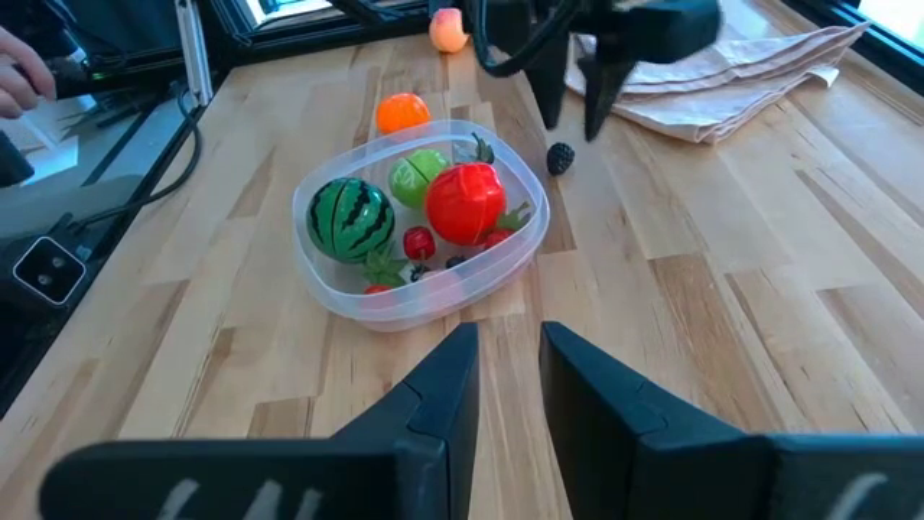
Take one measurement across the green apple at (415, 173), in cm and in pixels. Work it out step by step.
Actual span ≈ 4.4 cm
Edges: (401, 201), (429, 149)
Apparent span = √((429 − 401)² + (201 − 149)²) = 59 px
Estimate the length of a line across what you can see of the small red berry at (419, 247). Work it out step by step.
Actual span ≈ 2.4 cm
Edges: (413, 227), (424, 260)
Apparent span = √((424 − 413)² + (260 − 227)²) = 35 px
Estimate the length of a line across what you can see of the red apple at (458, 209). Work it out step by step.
Actual span ≈ 5.7 cm
Edges: (439, 233), (494, 169)
Apparent span = √((494 − 439)² + (233 − 169)²) = 84 px
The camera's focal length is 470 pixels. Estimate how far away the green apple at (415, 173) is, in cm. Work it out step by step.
Depth = focal length × actual span / apparent span = 470 × 4.4 / 59 = 35.1 cm
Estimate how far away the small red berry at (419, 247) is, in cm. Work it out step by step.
Depth = focal length × actual span / apparent span = 470 × 2.4 / 35 = 32.2 cm
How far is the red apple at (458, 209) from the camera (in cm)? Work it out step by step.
Depth = focal length × actual span / apparent span = 470 × 5.7 / 84 = 31.9 cm
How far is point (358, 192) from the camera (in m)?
0.309
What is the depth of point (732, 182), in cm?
35.5
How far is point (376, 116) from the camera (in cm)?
45.7
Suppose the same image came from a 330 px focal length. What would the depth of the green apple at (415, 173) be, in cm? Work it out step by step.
Depth = focal length × actual span / apparent span = 330 × 4.4 / 59 = 24.6 cm
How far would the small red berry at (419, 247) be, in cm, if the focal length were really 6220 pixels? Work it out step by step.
Depth = focal length × actual span / apparent span = 6220 × 2.4 / 35 = 426.5 cm
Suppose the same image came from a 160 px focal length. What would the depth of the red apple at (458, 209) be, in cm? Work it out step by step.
Depth = focal length × actual span / apparent span = 160 × 5.7 / 84 = 10.9 cm
